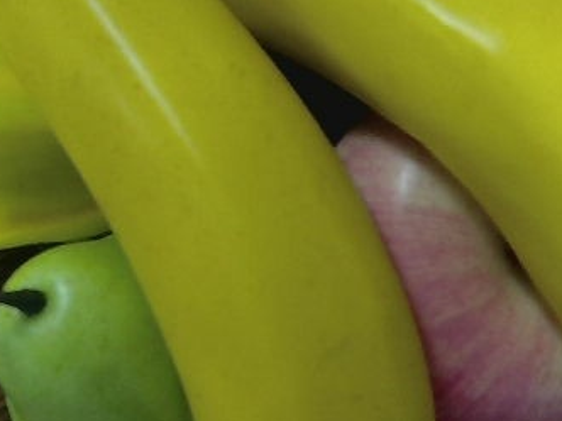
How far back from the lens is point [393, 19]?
~0.123 m
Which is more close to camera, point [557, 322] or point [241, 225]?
Point [241, 225]
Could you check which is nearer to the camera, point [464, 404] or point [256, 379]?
Point [256, 379]
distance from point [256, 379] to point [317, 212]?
~0.025 m
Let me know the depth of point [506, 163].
~0.121 m
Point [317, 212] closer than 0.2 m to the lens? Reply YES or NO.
YES
